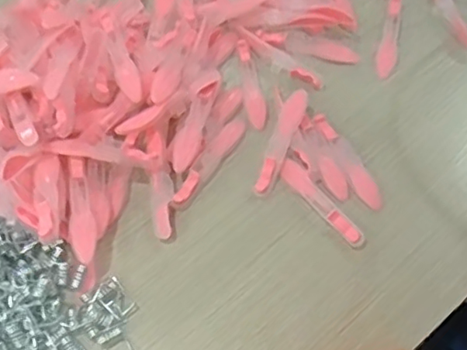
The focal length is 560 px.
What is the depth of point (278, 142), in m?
0.365
